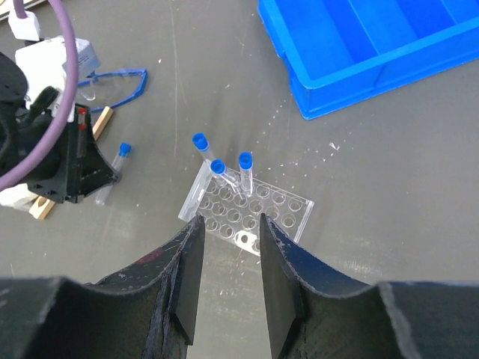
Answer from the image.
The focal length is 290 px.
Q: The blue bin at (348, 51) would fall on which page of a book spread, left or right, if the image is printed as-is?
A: right
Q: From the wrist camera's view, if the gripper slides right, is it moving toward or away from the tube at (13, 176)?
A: away from
